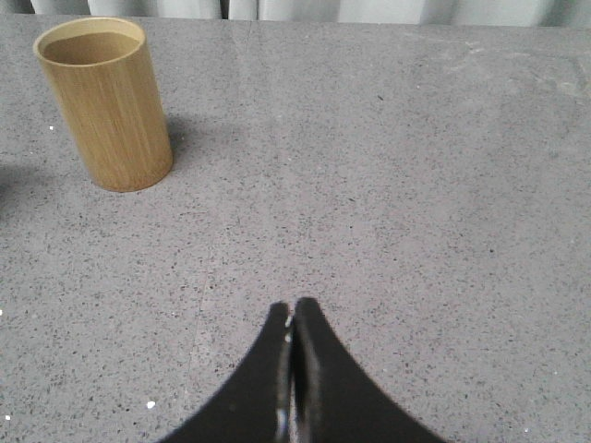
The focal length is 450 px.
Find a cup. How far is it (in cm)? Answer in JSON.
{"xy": [89, 53], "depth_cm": 38.8}
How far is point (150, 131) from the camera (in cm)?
39.1
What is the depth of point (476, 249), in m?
0.384
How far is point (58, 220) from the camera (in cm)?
39.9
